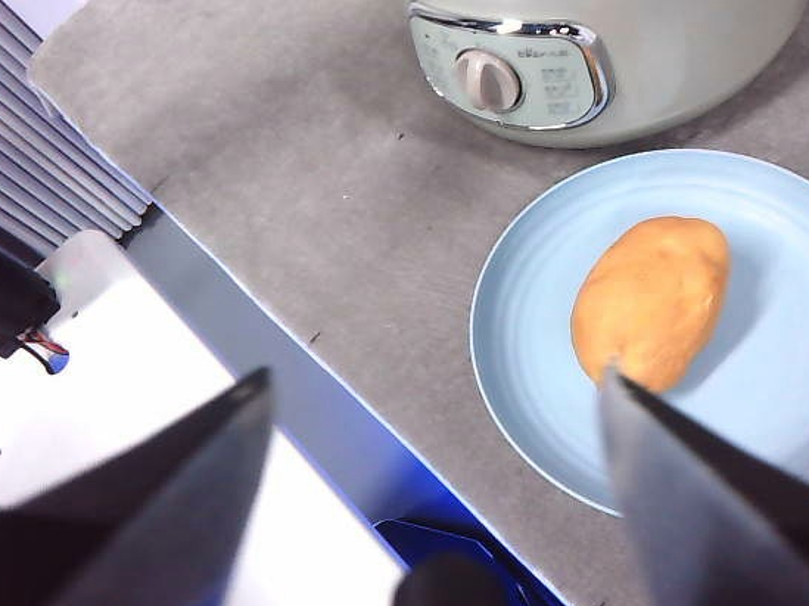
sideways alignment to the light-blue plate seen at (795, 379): 6.6 in to the right
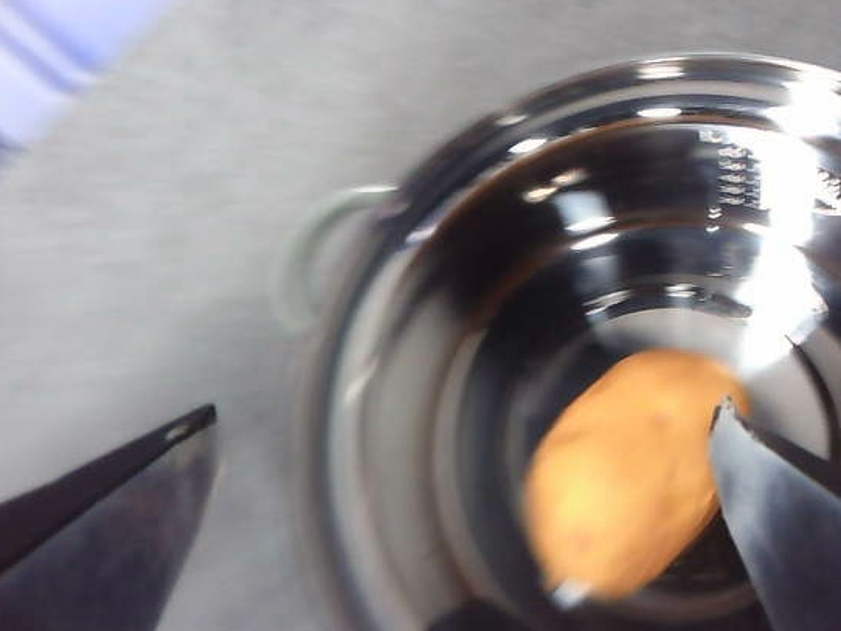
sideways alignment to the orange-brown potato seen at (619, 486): 1.9 in to the right
